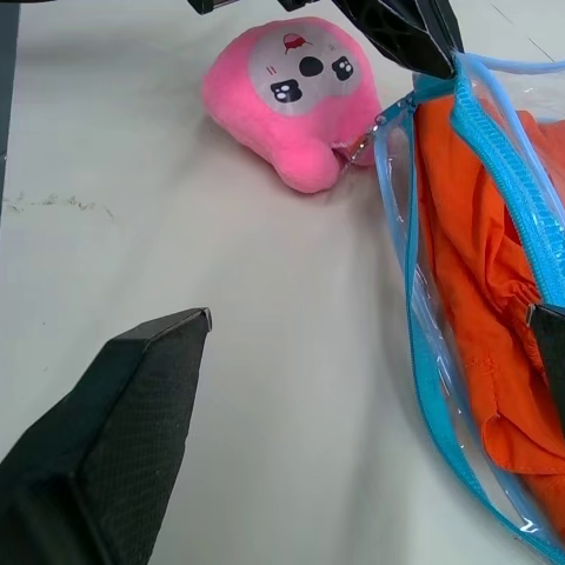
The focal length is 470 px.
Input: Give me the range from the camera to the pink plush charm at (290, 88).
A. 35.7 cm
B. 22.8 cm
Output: B
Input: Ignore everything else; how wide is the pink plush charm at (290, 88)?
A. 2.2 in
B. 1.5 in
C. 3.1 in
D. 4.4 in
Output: C
